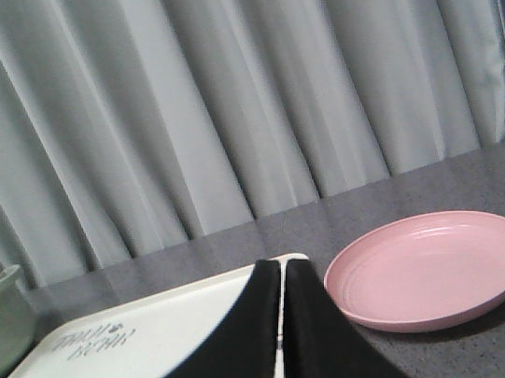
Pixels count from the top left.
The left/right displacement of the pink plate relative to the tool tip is fifteen centimetres right.
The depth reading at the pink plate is forty-seven centimetres.
